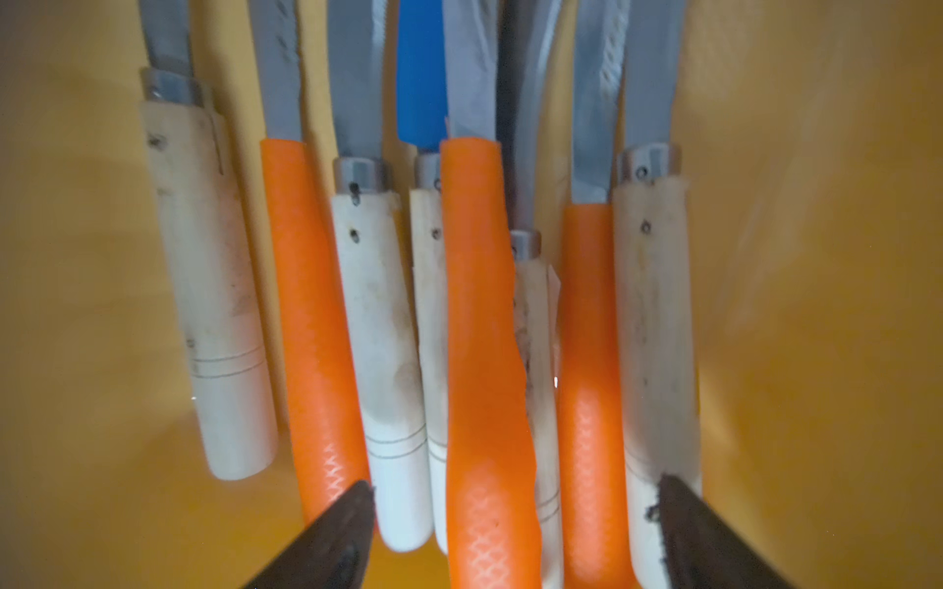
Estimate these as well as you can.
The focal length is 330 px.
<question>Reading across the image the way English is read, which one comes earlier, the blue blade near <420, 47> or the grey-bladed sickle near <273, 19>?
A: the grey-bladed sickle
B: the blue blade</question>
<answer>A</answer>
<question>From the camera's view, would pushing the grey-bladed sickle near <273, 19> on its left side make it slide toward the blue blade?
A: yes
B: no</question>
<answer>A</answer>
